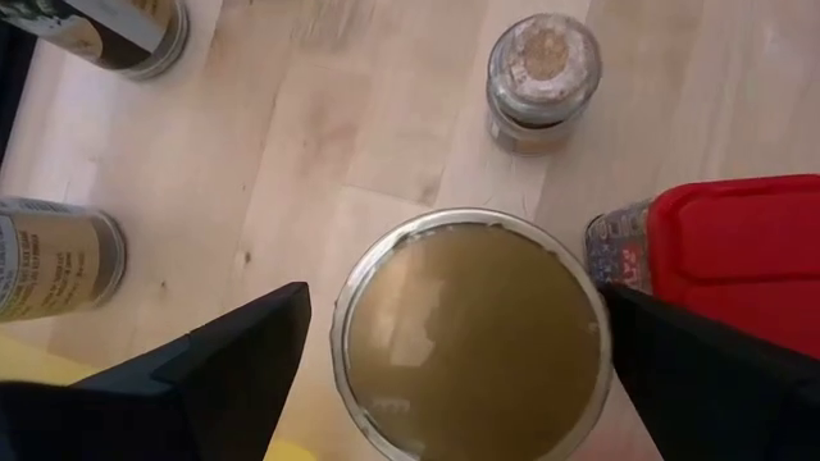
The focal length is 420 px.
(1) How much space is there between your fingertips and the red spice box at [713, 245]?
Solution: Approximately 6.9 cm.
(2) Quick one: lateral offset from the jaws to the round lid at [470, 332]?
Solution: Looks like 0.2 cm right.
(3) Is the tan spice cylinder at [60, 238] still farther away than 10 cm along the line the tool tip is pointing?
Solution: no
